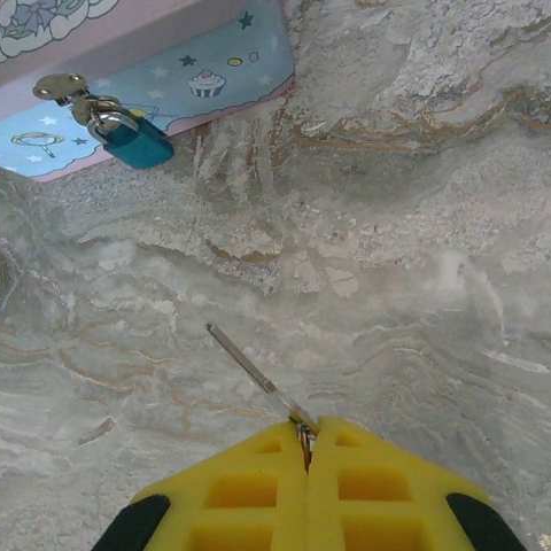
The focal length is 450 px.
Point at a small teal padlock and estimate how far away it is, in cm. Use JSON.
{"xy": [133, 140], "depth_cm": 21.6}
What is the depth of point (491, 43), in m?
0.195
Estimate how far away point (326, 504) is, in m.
0.062
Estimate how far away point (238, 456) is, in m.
0.076
